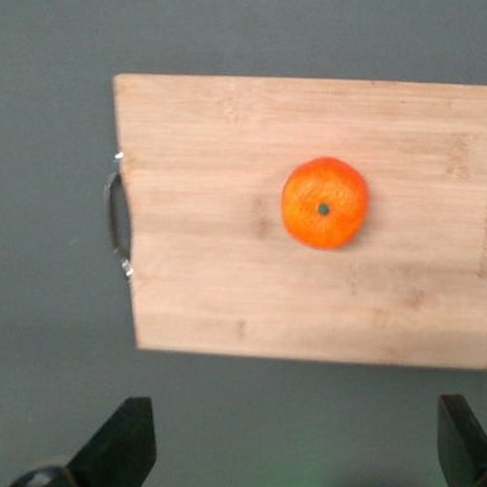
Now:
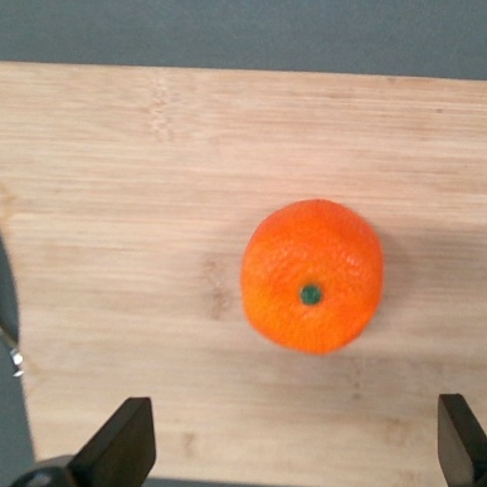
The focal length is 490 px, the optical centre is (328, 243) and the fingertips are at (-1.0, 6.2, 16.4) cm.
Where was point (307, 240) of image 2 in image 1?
[321, 177]
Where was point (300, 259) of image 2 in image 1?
[317, 188]
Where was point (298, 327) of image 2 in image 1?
[316, 229]
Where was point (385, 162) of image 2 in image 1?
[370, 135]
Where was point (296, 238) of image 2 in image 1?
[315, 176]
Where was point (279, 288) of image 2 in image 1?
[305, 205]
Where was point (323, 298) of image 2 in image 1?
[330, 211]
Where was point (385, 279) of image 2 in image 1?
[371, 210]
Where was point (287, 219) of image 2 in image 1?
[309, 167]
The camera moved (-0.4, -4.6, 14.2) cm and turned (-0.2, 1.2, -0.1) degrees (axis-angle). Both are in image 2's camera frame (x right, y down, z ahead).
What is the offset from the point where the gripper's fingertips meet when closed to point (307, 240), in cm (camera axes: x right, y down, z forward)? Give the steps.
Match in image 1: (321, 177)
Lens distortion: small
Corrected for the turn = (321, 177) rotated by (0.2, -1.2, 0.1) degrees = (311, 175)
Parallax in y = 175 − 240 = -65 px
Pixels from centre = 175 − 243 = -68 px
Depth = (focal length × move down − pixels from centre × move ahead) / parallax = (490 × (-4.6) − (-68) × 14.2) / (-65) = (-2254 − (-965.6)) / (-65) = -1288.4 / (-65) = 19.8 cm
Right of the camera = (x − centre x) × depth / focal length = (307 − 328) × 19.8 / 490 = -0.8 cm
Down from the camera = (y − centre y) × depth / focal length = (240 − 243) × 19.8 / 490 = -0.1 cm
From the fingertips = (right, down, depth) − fingertips = (-0.8, -0.1, 19.8) − (-1.0, 6.2, 16.4) = (0.2, -6.3, 3.4) cm
Would closing now pinch that exact spot? no
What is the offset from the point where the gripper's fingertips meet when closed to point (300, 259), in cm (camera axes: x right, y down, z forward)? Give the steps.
Match in image 1: (317, 188)
Lens distortion: small
Corrected for the turn = (317, 188) rotated by (0.2, -1.2, 0.1) degrees = (307, 186)
Parallax in y = 186 − 259 = -73 px
Pixels from centre = 186 − 243 = -57 px
Depth = (focal length × move down − pixels from centre × move ahead) / parallax = (490 × (-4.6) − (-57) × 14.2) / (-73) = (-2254 − (-809.4)) / (-73) = -1444.6 / (-73) = 19.8 cm
Right of the camera = (x − centre x) × depth / focal length = (300 − 328) × 19.8 / 490 = -1.1 cm
Down from the camera = (y − centre y) × depth / focal length = (259 − 243) × 19.8 / 490 = 0.6 cm
From the fingertips = (right, down, depth) − fingertips = (-1.1, 0.6, 19.8) − (-1.0, 6.2, 16.4) = (-0.1, -5.6, 3.4) cm
Would closing now pinch that exact spot? no
